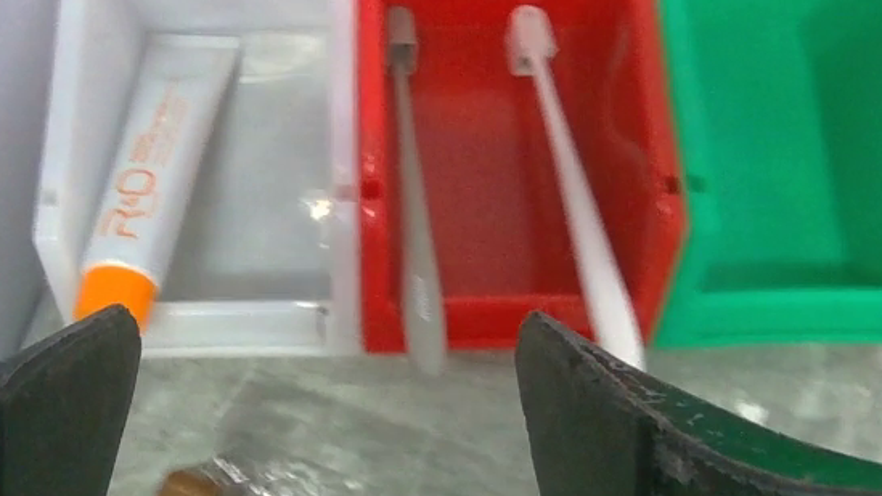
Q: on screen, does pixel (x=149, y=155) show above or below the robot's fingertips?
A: In the picture, pixel (x=149, y=155) is above the robot's fingertips.
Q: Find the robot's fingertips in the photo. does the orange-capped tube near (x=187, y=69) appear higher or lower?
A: The orange-capped tube near (x=187, y=69) is higher in the photo.
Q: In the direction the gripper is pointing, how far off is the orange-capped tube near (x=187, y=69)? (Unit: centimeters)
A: In the gripper's forward direction, the gap from the tips to the orange-capped tube near (x=187, y=69) measures 19.3 cm.
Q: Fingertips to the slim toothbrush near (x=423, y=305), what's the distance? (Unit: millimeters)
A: From the fingertips, the distance to the slim toothbrush near (x=423, y=305) comes to 125 mm.
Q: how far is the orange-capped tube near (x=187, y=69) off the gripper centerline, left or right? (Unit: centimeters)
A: The sideways correction needed to align the end effector with the orange-capped tube near (x=187, y=69) is 7.6 cm to the left.
